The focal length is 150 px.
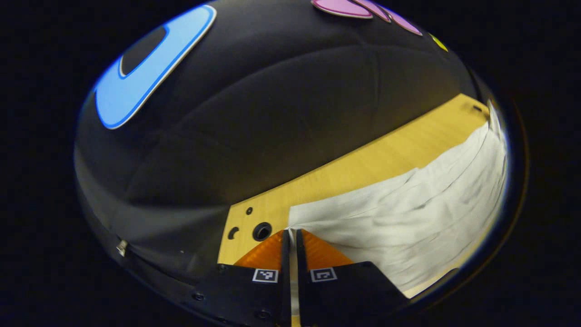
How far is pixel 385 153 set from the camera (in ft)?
0.939

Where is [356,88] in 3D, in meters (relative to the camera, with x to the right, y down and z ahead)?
(0.109, -0.143, 0.188)

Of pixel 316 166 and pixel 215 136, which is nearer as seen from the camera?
pixel 215 136

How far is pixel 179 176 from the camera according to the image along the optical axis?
0.829ft

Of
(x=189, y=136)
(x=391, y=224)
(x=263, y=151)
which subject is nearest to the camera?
(x=391, y=224)

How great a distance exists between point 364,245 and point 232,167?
0.922 ft

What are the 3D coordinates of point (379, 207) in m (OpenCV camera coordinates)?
(0.146, 0.077, 0.198)

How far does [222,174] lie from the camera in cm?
28.5

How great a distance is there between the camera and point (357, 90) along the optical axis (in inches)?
7.50

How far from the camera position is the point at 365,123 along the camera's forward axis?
25.2cm

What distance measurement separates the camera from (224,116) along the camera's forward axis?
0.616 ft

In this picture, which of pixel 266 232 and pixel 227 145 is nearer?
pixel 227 145

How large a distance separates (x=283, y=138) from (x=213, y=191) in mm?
236

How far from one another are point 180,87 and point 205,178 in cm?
21.9

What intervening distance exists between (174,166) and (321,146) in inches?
12.21

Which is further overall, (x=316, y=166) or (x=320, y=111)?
(x=316, y=166)

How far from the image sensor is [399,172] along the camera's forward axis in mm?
231

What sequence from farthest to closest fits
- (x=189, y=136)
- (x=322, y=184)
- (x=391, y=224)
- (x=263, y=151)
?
(x=322, y=184)
(x=263, y=151)
(x=189, y=136)
(x=391, y=224)

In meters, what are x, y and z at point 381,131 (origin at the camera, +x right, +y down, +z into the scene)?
(0.212, -0.090, 0.284)

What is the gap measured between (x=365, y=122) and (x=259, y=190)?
1.042ft

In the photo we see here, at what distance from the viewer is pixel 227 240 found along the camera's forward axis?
1.041ft

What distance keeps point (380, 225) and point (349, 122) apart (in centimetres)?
20.9

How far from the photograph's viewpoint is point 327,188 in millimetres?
304
